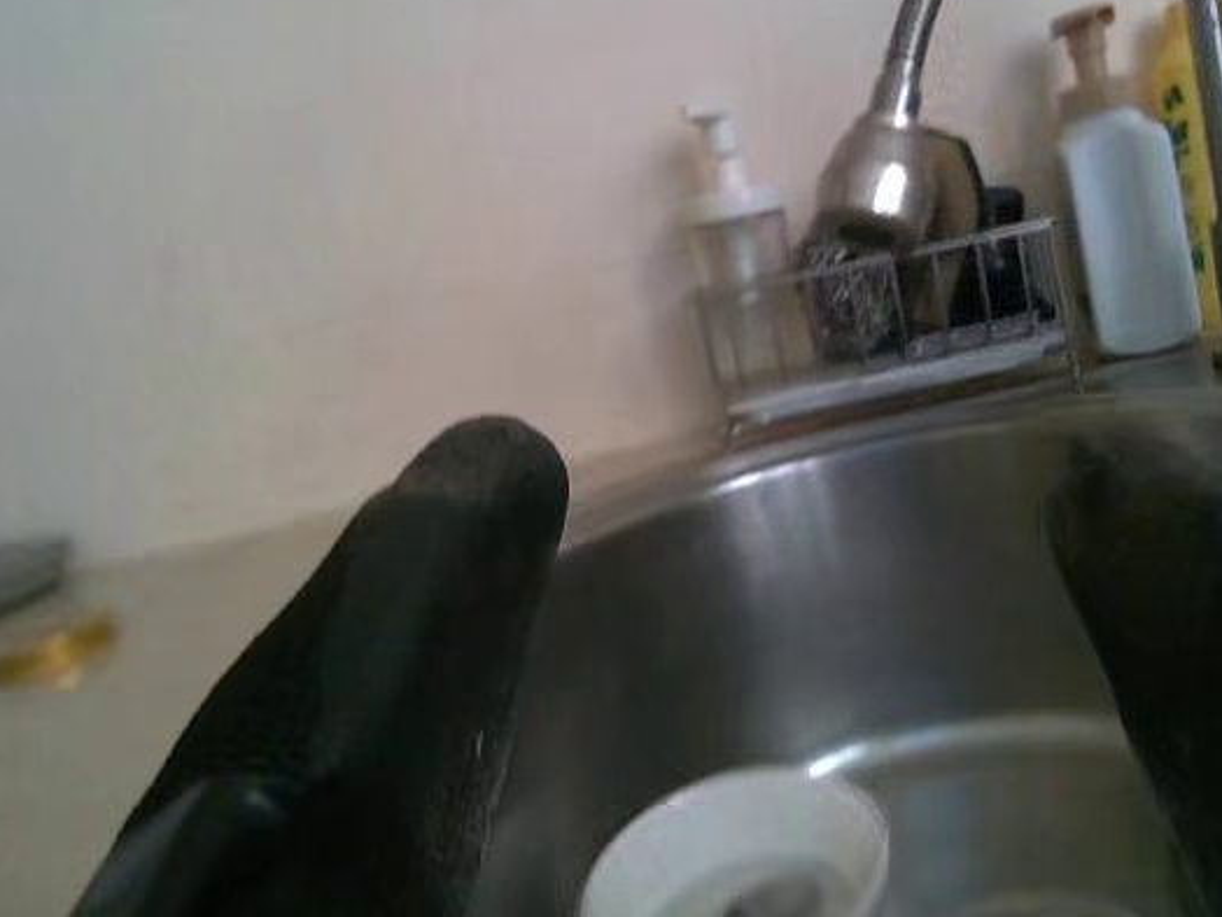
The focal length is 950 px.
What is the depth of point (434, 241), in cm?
58.0
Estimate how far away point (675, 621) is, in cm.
44.9
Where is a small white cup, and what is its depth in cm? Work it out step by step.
Position in the image: (749, 841)
Edge pixels: (612, 842), (887, 842)
Span in pixels = 887 - 612 = 275 px
Real span ≈ 11.1 cm
Depth = focal length · real span / span in pixels = 950 · 11.1 / 275 = 38.3 cm
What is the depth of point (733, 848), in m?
0.400
